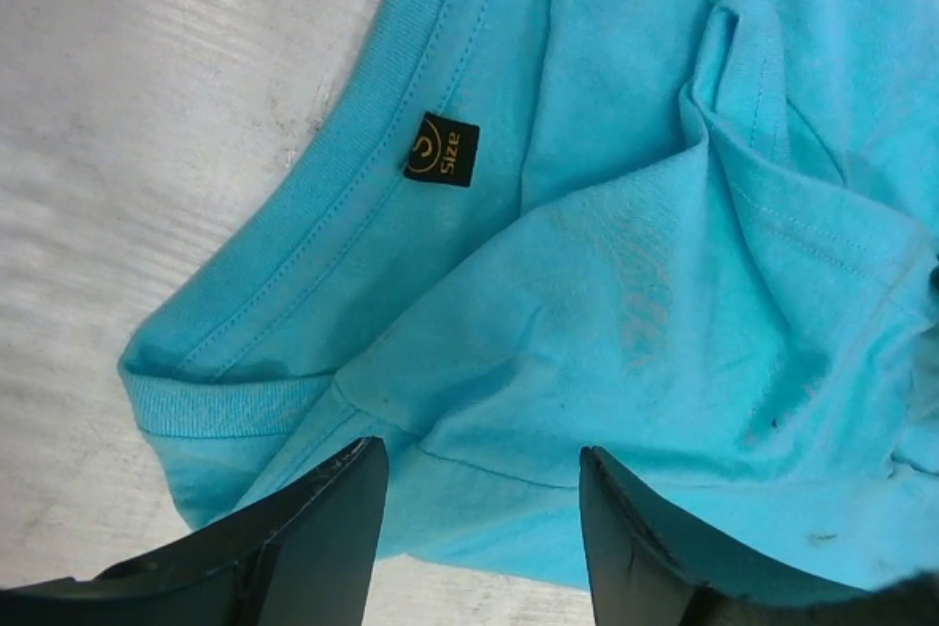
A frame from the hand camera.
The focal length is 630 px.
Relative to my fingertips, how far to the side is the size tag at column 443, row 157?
My estimate is 1.1 cm to the left.

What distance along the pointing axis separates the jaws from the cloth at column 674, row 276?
5.6 cm forward.

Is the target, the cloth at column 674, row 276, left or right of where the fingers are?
It's right for the cloth at column 674, row 276.

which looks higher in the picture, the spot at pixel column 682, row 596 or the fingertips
In the picture, the fingertips appear higher than the spot at pixel column 682, row 596.

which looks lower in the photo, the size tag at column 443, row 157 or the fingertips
The fingertips are lower in the photo.

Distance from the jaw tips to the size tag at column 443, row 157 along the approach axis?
The size tag at column 443, row 157 is 6.2 cm ahead.

